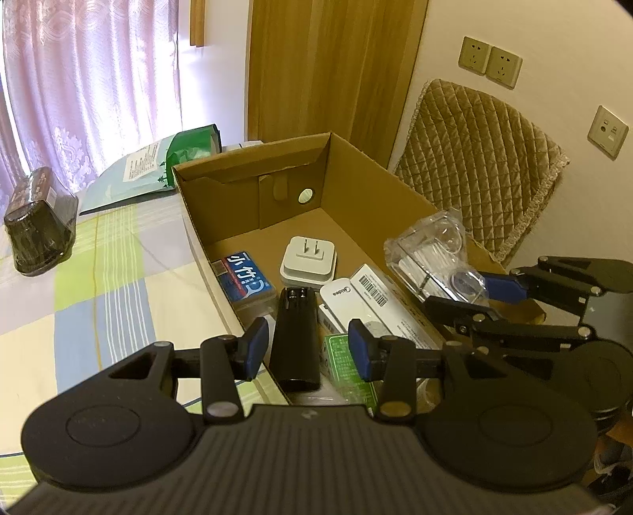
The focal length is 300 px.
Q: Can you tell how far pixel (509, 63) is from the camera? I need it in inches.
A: 18.2 in
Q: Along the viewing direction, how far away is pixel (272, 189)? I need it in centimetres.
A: 37.6 cm
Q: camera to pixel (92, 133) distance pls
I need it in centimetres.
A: 98.3 cm
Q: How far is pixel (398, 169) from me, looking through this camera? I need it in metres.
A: 0.801 m
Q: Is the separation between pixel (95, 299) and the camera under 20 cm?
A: No
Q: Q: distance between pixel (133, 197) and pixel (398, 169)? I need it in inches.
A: 26.9 in
